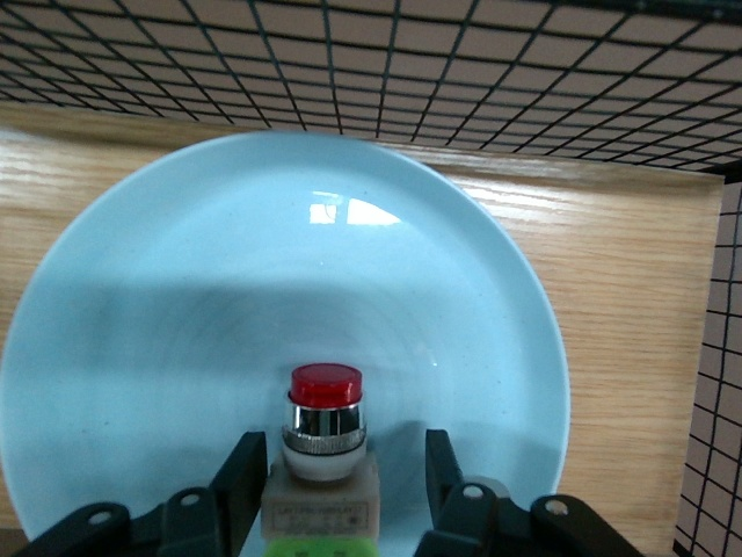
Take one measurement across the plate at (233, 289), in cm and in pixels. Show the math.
Actual size ~ 18.3 cm
Edge pixels: (10, 328), (564, 356)
Size in the image = sqrt((564 - 10)**2 + (356 - 328)**2) = 555 px
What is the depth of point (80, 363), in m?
0.155
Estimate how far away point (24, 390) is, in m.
0.146
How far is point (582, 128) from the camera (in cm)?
14.7
